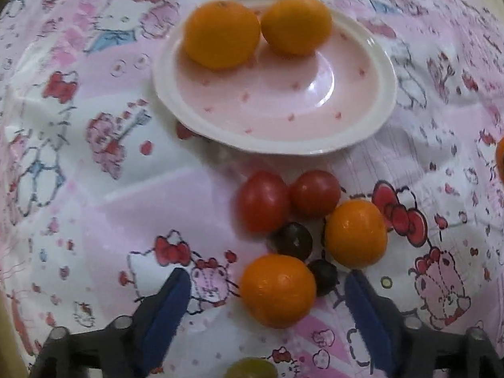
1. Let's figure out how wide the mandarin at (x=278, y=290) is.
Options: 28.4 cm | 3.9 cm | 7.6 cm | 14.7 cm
3.9 cm
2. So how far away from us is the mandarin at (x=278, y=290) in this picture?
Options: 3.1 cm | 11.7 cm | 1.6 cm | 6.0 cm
11.7 cm
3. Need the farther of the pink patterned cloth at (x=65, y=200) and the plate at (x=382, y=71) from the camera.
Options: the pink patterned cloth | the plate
the plate
